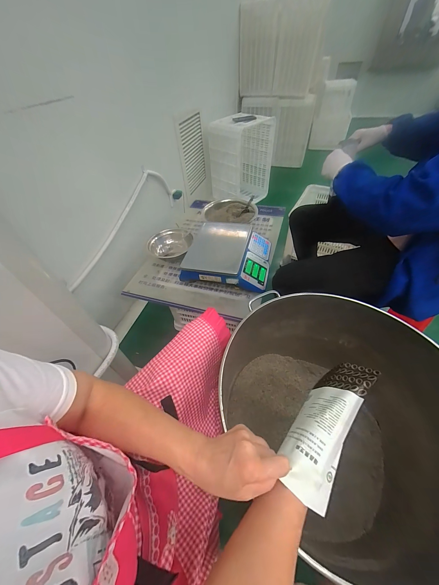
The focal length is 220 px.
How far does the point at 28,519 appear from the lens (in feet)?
0.568

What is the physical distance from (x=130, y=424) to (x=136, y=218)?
45.18 inches

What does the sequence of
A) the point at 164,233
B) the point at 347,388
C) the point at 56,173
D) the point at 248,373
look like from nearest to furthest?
the point at 347,388 → the point at 56,173 → the point at 248,373 → the point at 164,233

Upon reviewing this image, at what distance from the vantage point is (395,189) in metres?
0.472

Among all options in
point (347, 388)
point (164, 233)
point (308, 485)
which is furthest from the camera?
point (164, 233)

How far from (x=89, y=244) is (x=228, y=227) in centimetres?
54.7

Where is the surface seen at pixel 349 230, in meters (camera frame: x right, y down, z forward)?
(0.544, -0.258, 0.913)

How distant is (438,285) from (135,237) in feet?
4.171

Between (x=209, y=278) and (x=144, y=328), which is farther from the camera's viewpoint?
(x=144, y=328)

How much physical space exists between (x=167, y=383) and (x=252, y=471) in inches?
10.50

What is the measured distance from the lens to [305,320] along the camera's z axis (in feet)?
2.269

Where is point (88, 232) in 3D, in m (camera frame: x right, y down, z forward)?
(-0.446, -0.203, 0.743)

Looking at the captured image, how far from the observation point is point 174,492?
0.397 meters

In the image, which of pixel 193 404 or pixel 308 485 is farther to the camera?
pixel 193 404

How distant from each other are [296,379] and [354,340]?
30.6cm

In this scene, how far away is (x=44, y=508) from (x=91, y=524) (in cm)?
4.6

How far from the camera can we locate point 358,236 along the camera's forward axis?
886 mm

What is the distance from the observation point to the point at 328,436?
0.305 metres

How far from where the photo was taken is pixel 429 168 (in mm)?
417

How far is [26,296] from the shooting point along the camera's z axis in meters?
0.392

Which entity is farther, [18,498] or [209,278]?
[209,278]

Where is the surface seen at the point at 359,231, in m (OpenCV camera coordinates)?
(0.566, -0.245, 0.880)

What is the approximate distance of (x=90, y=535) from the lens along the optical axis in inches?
7.53
